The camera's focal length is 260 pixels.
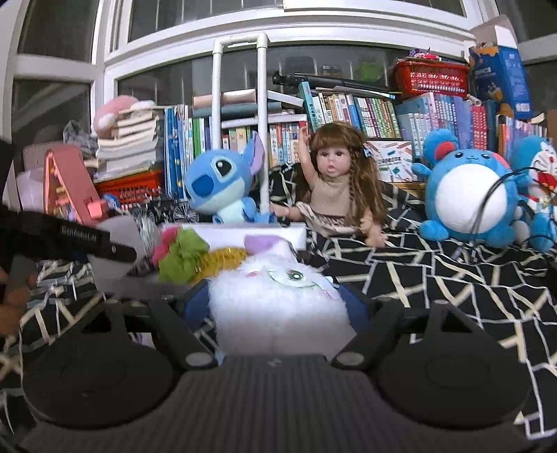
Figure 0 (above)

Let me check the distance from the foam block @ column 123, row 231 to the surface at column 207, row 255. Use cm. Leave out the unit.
13.4
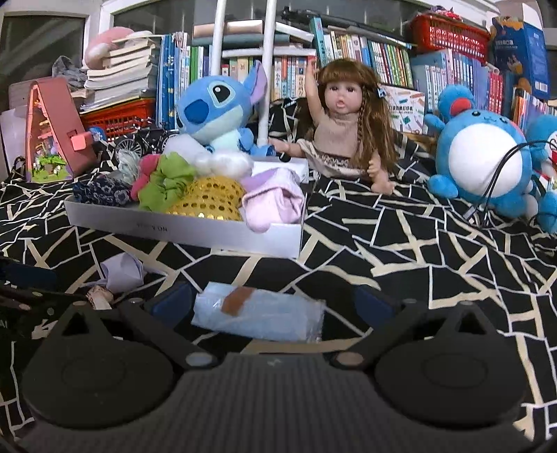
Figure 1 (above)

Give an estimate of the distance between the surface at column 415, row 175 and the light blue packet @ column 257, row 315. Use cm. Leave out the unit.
42.9
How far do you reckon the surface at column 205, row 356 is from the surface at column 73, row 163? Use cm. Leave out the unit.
59.0
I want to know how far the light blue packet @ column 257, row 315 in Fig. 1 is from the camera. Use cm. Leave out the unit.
16.1
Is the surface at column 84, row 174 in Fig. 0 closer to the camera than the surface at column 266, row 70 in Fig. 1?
Nope.
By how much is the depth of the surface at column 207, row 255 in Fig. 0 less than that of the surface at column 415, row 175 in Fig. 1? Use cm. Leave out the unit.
7.7
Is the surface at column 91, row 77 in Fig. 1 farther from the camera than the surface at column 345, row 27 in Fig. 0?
Nope.
